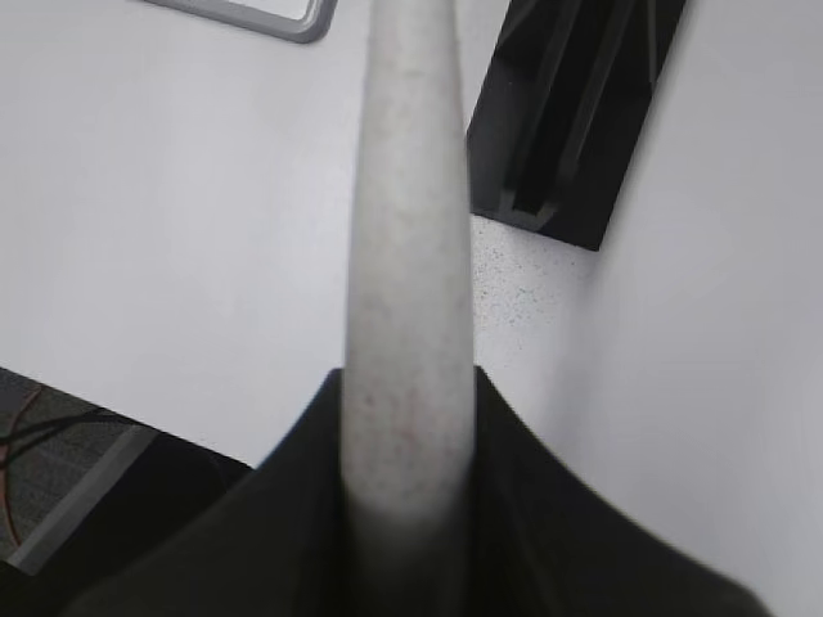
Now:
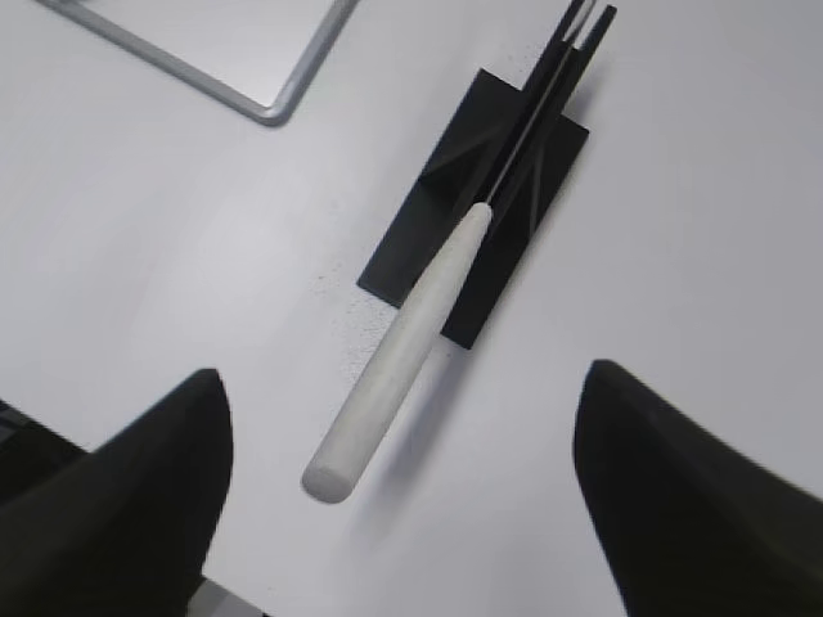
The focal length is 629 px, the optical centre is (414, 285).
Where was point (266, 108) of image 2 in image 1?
[298, 21]
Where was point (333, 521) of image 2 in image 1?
hidden
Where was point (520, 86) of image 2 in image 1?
out of view
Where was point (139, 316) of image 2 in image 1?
[226, 294]
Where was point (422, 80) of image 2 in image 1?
out of view
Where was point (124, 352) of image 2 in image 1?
[221, 335]
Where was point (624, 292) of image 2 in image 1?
[797, 126]
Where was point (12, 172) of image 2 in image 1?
[63, 173]
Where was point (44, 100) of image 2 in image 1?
[72, 87]
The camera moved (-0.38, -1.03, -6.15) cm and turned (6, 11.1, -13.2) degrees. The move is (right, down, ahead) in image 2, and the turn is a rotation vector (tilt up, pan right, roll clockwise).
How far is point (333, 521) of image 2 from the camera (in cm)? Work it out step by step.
Same point in image 1: hidden, so can't triangulate
Estimated depth ≈ 36.5 cm
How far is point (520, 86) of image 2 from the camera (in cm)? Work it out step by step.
Same point in image 1: out of view, so can't triangulate
Estimated depth ≈ 39.7 cm
